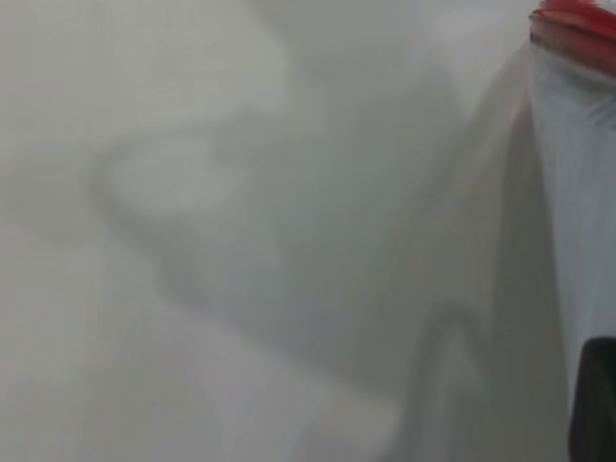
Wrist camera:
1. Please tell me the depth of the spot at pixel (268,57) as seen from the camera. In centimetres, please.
32.7
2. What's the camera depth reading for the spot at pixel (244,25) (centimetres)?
33.4
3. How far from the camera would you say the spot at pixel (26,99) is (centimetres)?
30.5
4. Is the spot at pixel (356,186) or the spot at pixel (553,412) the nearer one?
spot at pixel (553,412)
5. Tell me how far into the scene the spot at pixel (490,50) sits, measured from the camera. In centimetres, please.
33.8
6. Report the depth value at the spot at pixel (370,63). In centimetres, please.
33.0
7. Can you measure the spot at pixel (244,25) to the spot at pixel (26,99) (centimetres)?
8.9
